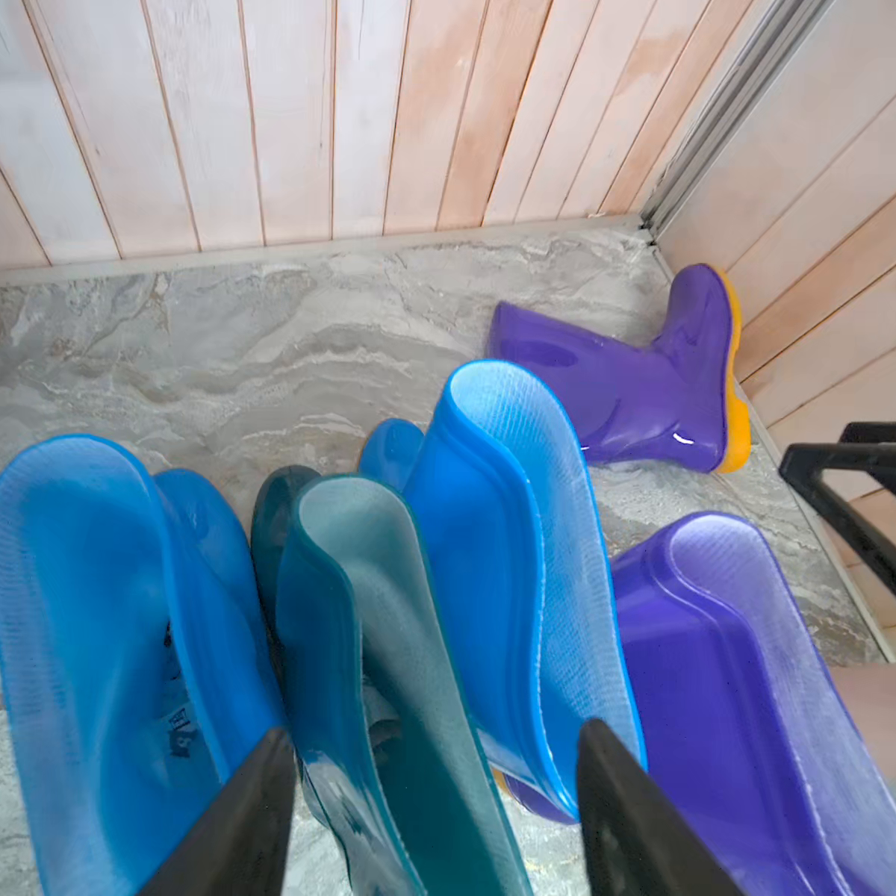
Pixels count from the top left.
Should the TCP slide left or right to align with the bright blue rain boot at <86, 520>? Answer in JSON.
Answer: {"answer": "left"}
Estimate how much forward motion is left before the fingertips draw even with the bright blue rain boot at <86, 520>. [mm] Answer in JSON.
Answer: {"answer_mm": 80}
